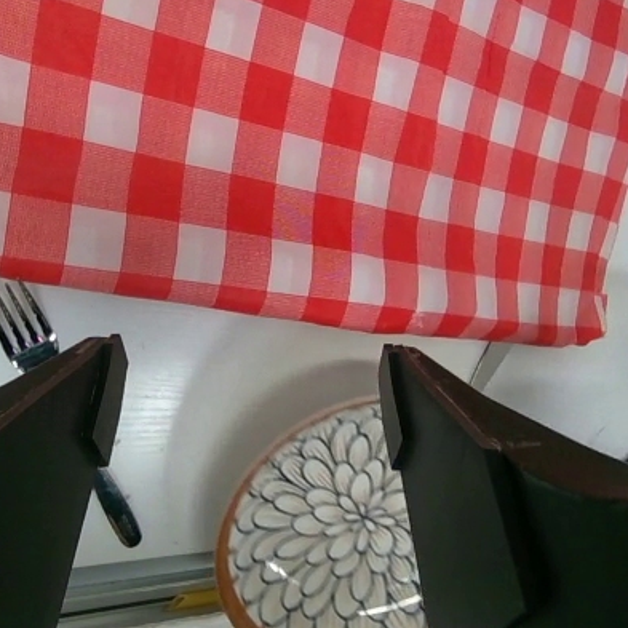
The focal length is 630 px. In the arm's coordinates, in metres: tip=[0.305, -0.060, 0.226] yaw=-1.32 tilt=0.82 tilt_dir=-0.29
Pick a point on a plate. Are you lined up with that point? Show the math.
Plate: at (333, 544)
Where the gripper would land if it went straight down: (76, 247)
Gap right in the image ≈ 0.154 m
Gap up in the image ≈ -0.210 m
Image right, in the arm's axes = (cos(yaw), sin(yaw)) = (cos(-1.32), sin(-1.32)) = (0.248, -0.969)
Image up, in the arm's axes = (-sin(yaw), cos(yaw)) = (0.969, 0.248)
Move = gap right × image right + gap up × image up = 0.154 × (0.248, -0.969) + (-0.210) × (0.969, 0.248) = (-0.165, -0.201) m
New position = tip + move = (0.305, -0.060) + (-0.165, -0.201) = (0.140, -0.261) m
Length of the move = √((-0.165)² + (-0.201)²) = 0.260 m
Lined up (within 0.02 m)? 0.260 ≥ 0.02, so no
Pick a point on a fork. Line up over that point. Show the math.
Fork: at (21, 329)
Where the gripper would land if it went straight down: (76, 247)
Gap right in the image ≈ -0.026 m
Gap up in the image ≈ -0.046 m
Image right, in the arm's axes = (cos(yaw), sin(yaw)) = (cos(-1.32), sin(-1.32)) = (0.248, -0.969)
Image up, in the arm's axes = (-sin(yaw), cos(yaw)) = (0.969, 0.248)
Move = gap right × image right + gap up × image up = -0.026 × (0.248, -0.969) + (-0.046) × (0.969, 0.248) = (-0.051, 0.014) m
New position = tip + move = (0.305, -0.060) + (-0.051, 0.014) = (0.254, -0.046) m
Length of the move = √((-0.051)² + 0.014²) = 0.053 m
Lined up before the move (within 0.02 m)? 0.053 ≥ 0.02, so no
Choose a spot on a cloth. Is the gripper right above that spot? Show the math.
Cloth: at (290, 104)
Where the gripper would land if it went straight down: (76, 247)
Gap right in the image ≈ 0.129 m
Gap up in the image ≈ 0.075 m
Image right, in the arm's axes = (cos(yaw), sin(yaw)) = (cos(-1.32), sin(-1.32)) = (0.248, -0.969)
Image up, in the arm's axes = (-sin(yaw), cos(yaw)) = (0.969, 0.248)
Move = gap right × image right + gap up × image up = 0.129 × (0.248, -0.969) + 0.075 × (0.969, 0.248) = (0.105, -0.106) m
New position = tip + move = (0.305, -0.060) + (0.105, -0.106) = (0.410, -0.166) m
Length of the move = √(0.105² + (-0.106)²) = 0.149 m
Lined up (within 0.02 m)? 0.149 ≥ 0.02, so no
